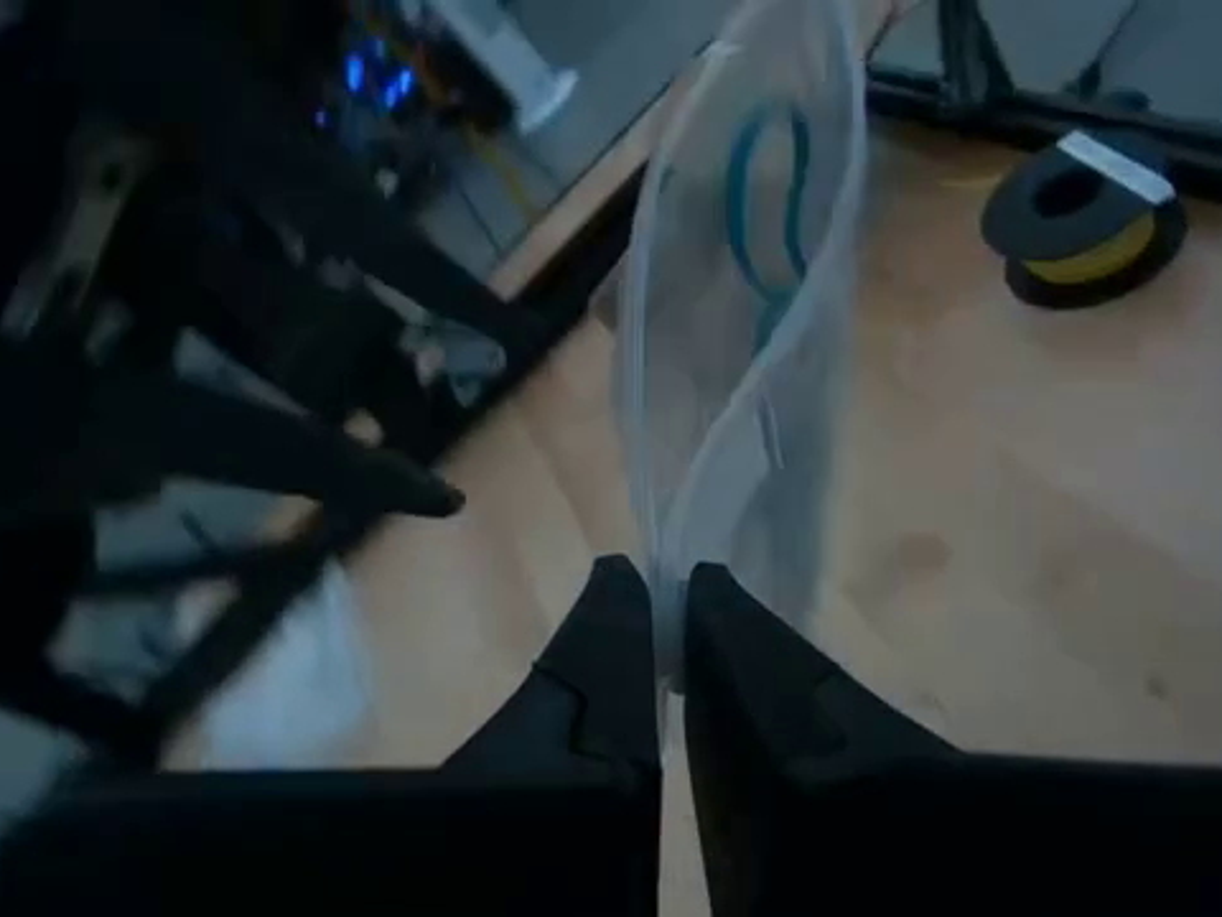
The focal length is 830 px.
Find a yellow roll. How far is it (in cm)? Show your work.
Location: (1090, 217)
Edges: (1051, 145), (1127, 289)
Apparent span = √((1127 - 1051)² + (289 - 145)²) = 163 px
Physical span ≈ 6.9 cm
Depth = focal length × physical span / apparent span = 830 × 6.9 / 163 = 35.1 cm
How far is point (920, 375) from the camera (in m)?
0.377
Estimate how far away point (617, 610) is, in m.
0.087
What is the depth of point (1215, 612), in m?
0.251
